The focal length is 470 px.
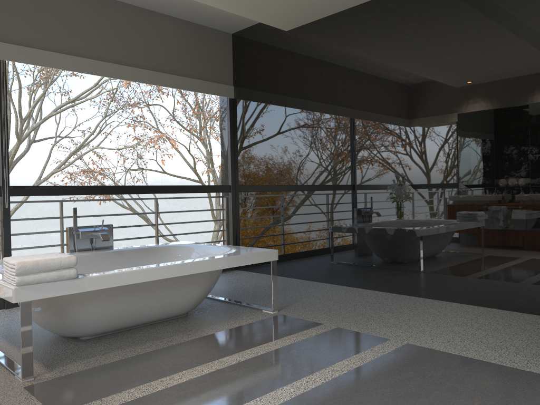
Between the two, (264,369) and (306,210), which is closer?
(264,369)

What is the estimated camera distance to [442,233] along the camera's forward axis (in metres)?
4.01

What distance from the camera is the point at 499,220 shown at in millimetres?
3680

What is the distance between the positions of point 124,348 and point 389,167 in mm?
2766

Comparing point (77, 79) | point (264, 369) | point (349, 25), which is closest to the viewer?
point (264, 369)

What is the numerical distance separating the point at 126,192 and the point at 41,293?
2.50 meters

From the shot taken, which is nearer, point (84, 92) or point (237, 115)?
point (237, 115)

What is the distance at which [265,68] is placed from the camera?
5.51m

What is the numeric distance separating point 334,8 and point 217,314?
10.3 feet

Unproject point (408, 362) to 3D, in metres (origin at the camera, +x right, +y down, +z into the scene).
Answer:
(0.77, 0.91, 2.61)

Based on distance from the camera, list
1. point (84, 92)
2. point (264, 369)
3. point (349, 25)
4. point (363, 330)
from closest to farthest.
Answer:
point (264, 369) < point (363, 330) < point (349, 25) < point (84, 92)

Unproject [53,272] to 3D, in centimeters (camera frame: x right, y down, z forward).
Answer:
(-117, 40, 254)

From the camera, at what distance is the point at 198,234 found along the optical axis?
743cm

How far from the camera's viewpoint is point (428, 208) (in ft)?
13.4

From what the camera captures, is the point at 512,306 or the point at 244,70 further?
the point at 244,70

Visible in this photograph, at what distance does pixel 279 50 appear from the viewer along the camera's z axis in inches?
210

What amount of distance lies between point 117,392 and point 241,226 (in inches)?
144

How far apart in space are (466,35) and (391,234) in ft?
5.99

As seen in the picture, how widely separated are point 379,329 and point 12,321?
283 cm

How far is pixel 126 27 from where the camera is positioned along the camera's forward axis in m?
4.92

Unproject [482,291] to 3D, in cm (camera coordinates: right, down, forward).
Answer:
(172, 76, 378)

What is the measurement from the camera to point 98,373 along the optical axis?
2542 mm

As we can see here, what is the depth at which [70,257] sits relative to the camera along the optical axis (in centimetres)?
260
